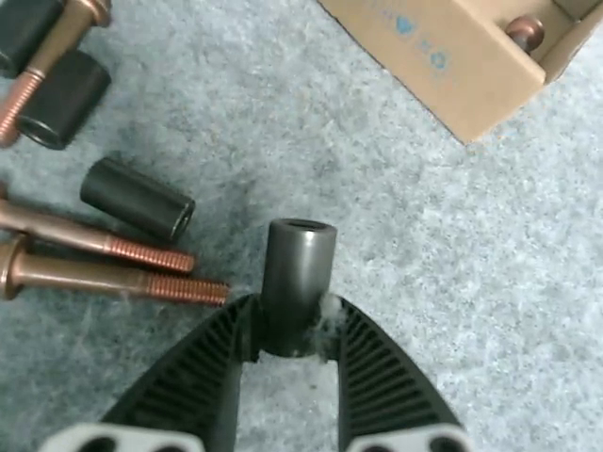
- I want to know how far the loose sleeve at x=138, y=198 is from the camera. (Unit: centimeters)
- Somewhere near 14.0 centimeters.
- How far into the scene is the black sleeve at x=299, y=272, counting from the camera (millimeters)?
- Looks like 112 millimeters.
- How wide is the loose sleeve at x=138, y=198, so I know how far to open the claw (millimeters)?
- Something like 17 millimeters.
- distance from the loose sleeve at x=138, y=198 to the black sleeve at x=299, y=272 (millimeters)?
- Estimated: 64 millimeters.
